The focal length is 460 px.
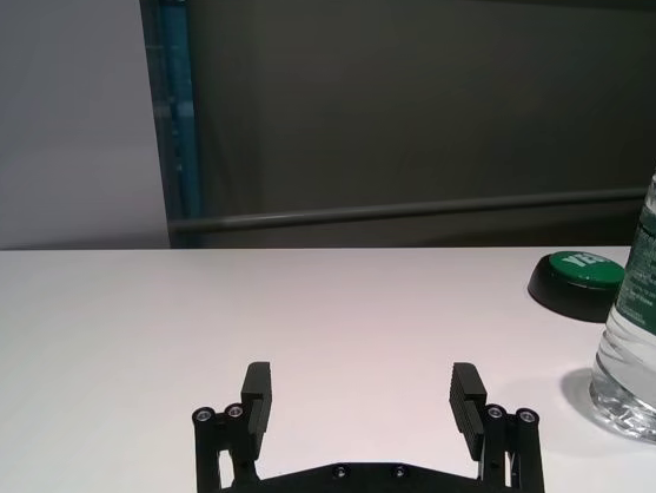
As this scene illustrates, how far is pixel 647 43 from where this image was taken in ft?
3.11

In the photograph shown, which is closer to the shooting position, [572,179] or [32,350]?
[32,350]

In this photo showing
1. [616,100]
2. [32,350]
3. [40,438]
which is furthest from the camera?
[616,100]

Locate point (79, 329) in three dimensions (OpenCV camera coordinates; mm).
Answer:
(-198, 66, 369)

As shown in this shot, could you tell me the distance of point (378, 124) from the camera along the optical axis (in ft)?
3.00

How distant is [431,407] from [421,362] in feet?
0.15

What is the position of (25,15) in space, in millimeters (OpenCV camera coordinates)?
(-281, -214, 432)

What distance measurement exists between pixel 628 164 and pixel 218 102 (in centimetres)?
92.7

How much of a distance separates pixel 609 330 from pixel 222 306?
0.29 m

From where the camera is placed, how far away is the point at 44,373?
0.32 meters

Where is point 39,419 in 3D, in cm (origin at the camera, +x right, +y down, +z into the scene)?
(-17.3, 10.4, 27.7)

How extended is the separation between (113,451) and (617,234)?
1206 millimetres

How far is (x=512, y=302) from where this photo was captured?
0.42 meters

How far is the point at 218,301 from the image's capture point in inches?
16.30

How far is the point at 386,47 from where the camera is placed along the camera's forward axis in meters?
0.86

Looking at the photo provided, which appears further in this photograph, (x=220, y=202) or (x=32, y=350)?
(x=220, y=202)

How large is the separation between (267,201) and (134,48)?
0.49m

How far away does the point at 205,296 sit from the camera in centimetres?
42.1

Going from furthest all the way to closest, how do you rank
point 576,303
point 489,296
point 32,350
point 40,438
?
point 489,296 > point 576,303 > point 32,350 > point 40,438

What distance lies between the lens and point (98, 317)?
1.261ft

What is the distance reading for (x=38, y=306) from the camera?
0.40 meters

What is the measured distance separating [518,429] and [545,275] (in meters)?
0.32

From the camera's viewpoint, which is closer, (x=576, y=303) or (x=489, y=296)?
(x=576, y=303)
